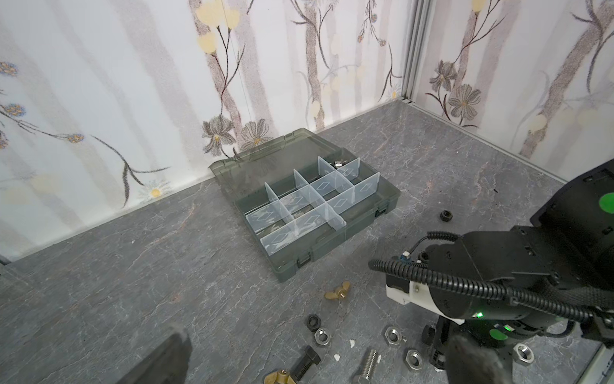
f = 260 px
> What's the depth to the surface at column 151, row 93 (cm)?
56.0
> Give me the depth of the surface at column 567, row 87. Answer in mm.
589
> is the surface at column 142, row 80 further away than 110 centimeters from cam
no
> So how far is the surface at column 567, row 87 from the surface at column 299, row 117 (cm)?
67.3
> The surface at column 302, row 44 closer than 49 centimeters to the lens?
no
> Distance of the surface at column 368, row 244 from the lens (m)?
0.501
